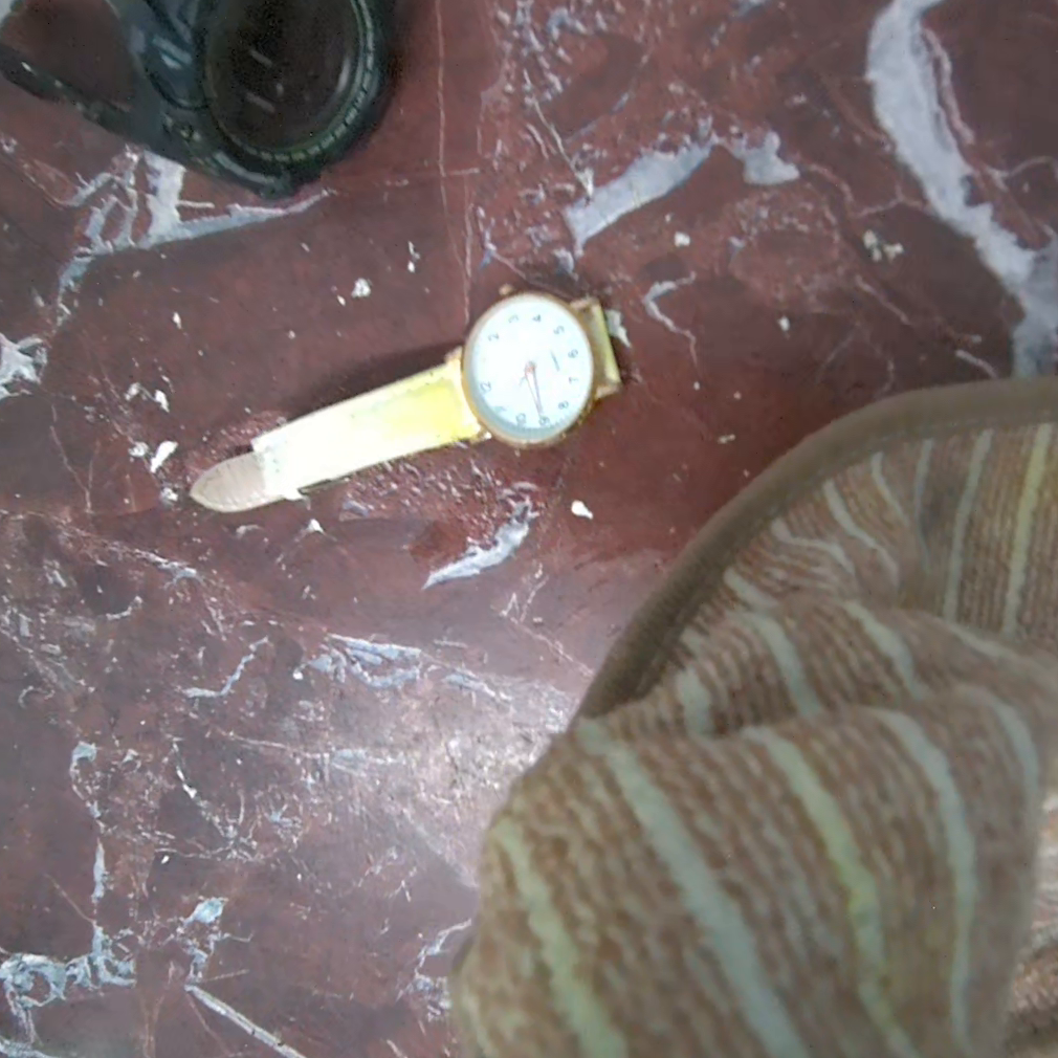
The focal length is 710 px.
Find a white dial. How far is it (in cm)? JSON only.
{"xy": [529, 361], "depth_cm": 15.8}
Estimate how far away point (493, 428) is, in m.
0.161
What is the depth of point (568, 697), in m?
0.183
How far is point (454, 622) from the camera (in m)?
0.188
